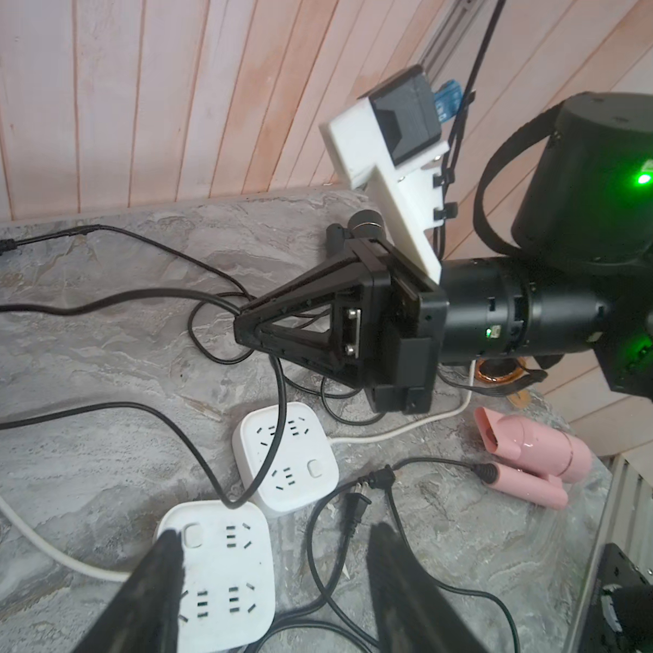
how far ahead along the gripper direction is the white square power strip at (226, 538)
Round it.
about 5 inches

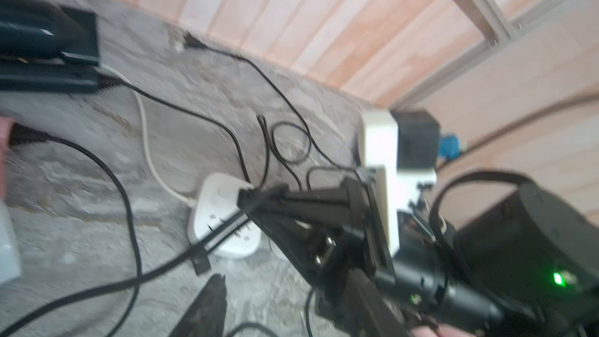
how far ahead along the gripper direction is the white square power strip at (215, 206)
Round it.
about 8 inches

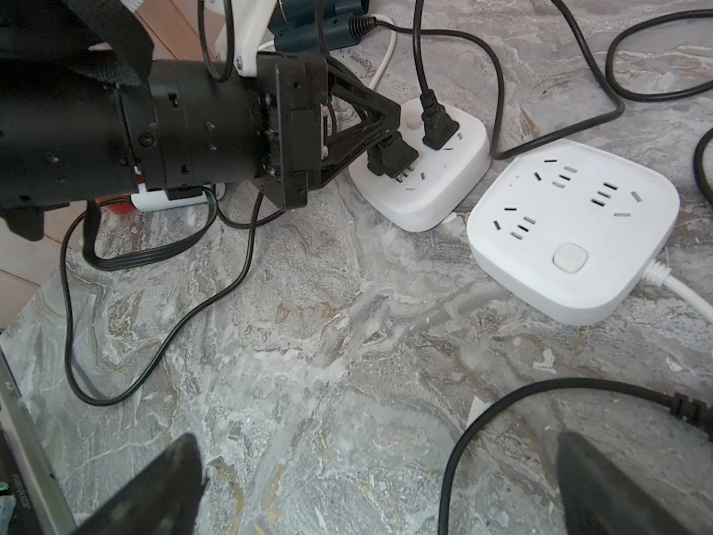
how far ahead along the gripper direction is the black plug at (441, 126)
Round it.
about 9 inches

